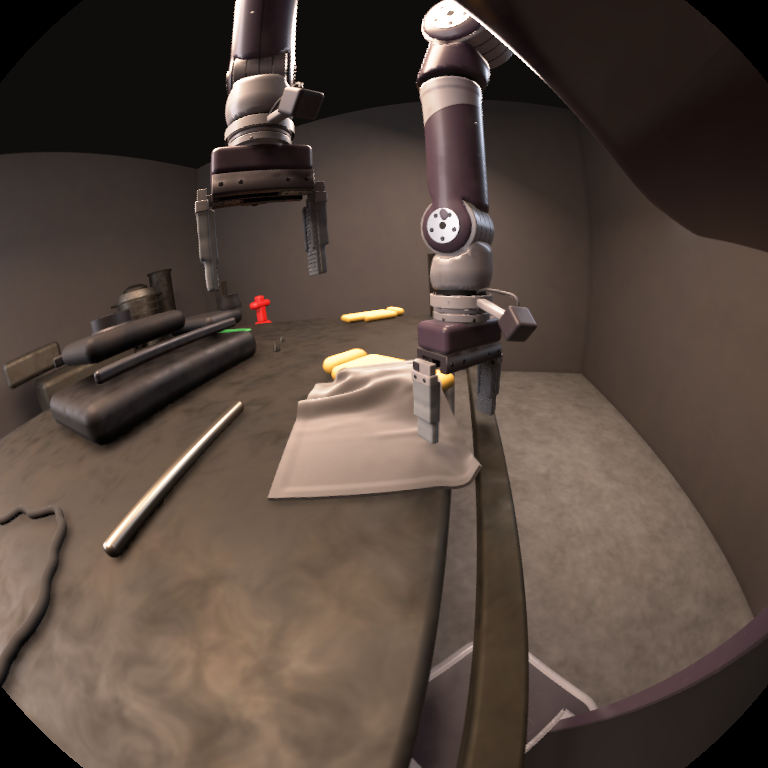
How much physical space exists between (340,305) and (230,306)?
2.262 metres

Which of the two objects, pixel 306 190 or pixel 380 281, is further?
pixel 380 281

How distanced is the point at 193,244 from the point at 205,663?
13.541ft

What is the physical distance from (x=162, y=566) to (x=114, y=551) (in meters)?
0.063

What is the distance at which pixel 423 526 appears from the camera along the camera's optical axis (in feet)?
0.807

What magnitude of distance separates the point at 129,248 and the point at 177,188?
1070 mm

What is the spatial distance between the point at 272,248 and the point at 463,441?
323.9 cm

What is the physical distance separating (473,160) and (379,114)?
10.140 feet

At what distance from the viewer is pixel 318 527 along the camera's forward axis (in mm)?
250

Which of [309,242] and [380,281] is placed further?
[380,281]

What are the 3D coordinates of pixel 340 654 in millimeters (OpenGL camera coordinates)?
(-29, -180, -135)

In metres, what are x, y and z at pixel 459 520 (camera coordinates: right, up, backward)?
(0.334, -0.604, -1.176)

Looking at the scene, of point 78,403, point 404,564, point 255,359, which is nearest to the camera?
point 404,564

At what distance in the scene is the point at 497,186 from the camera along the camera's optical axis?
2.162m

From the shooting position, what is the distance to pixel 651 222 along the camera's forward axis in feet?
3.768

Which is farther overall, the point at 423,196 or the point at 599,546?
the point at 423,196

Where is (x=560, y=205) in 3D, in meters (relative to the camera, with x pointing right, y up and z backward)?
(1.670, 1.689, -2.072)

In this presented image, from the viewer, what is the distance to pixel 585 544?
35.63 inches

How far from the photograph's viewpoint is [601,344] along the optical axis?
2.159 m

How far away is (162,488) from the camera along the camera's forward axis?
0.880 ft

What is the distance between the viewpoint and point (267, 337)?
3.716ft

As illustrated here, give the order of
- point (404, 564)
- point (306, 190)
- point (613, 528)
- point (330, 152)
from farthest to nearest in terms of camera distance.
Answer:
point (330, 152) > point (613, 528) > point (306, 190) > point (404, 564)

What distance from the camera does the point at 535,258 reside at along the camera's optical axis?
234.5 centimetres
